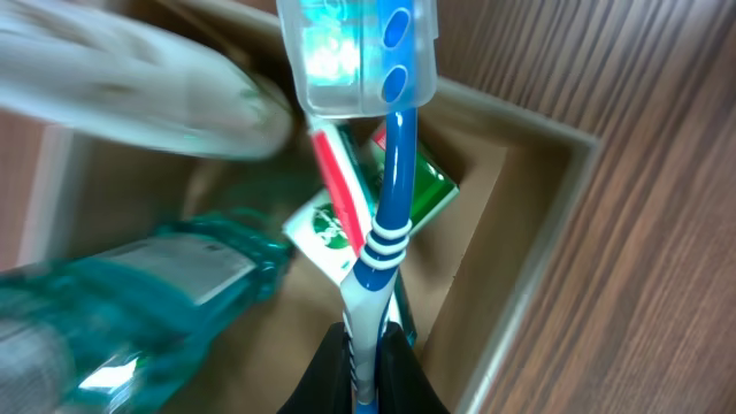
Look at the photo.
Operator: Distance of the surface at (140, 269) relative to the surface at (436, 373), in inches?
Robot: About 5.9 inches, straight-line.
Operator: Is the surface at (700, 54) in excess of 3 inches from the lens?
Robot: yes
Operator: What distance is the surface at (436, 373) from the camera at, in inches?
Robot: Around 7.7 inches.
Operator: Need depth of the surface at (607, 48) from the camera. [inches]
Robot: That's 8.2 inches.
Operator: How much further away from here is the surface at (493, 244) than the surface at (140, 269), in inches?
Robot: Just about 1.4 inches.
